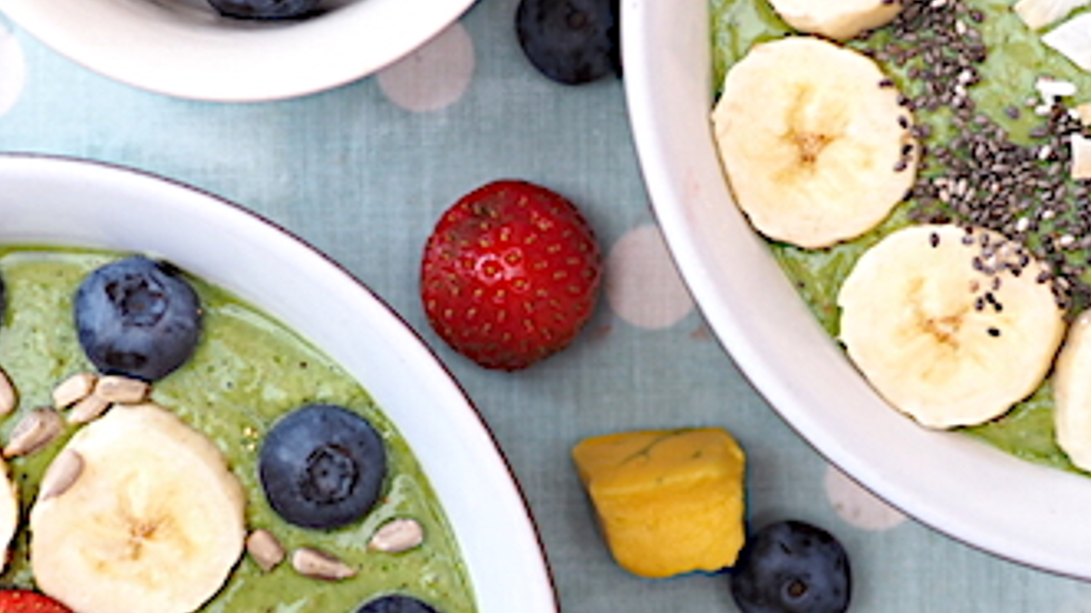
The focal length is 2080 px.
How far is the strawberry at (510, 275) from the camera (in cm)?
30.8
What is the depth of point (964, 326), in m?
0.295
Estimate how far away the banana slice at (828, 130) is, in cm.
29.5
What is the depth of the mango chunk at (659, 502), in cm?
31.6
